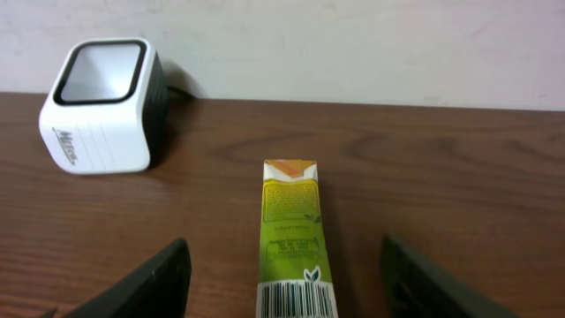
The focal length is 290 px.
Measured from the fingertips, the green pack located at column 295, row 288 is 0.05 metres away.
